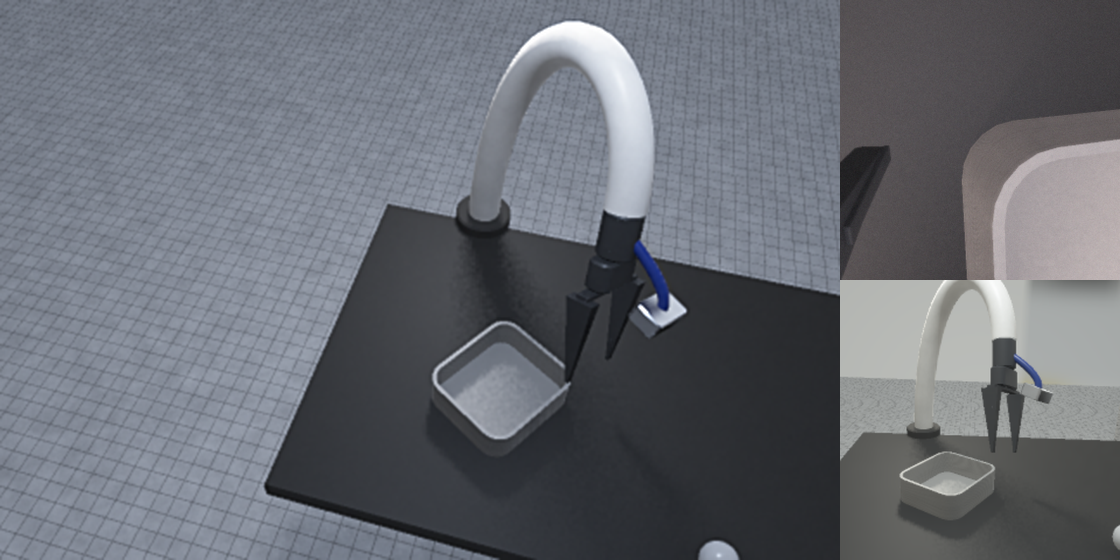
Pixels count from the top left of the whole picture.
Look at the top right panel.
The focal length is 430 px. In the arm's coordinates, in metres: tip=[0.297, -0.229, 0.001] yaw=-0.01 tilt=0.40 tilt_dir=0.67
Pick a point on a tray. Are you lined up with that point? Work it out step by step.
Tray: at (1105, 203)
Going straight down, the gripper lands at: (967, 101)
Gap right in the picture ≈ 0.071 m
Gap up in the picture ≈ -0.055 m
Picture right, in the arm's axes = (cos(yaw), sin(yaw)) = (cos(-0.01), sin(-0.01)) = (1.000, -0.010)
Picture up, in the arm's axes = (-sin(yaw), cos(yaw)) = (0.010, 1.000)
Move = gap right × picture right + gap up × picture up = 0.071 × (1.000, -0.010) + (-0.055) × (0.010, 1.000) = (0.070, -0.056) m
New position = tip + move = (0.297, -0.229) + (0.070, -0.056) = (0.367, -0.285) m
Distance to move = √(0.070² + (-0.056)²) = 0.090 m
Lined up (within 0.02 m)? 0.090 ≥ 0.02, so no
